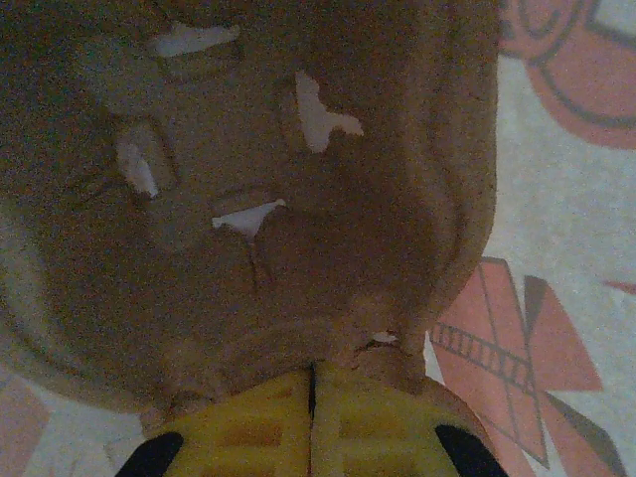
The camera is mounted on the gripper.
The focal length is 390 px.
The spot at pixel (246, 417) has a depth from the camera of 7.1 centimetres.
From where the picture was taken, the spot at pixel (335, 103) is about 10.5 centimetres away.
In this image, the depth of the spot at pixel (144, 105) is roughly 9.9 centimetres.
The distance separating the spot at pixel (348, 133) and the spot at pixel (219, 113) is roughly 3.5 centimetres.
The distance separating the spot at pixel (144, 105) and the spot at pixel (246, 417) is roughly 7.9 centimetres.
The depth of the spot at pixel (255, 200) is 11.2 centimetres.
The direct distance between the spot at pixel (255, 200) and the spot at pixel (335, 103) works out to 3.5 centimetres.
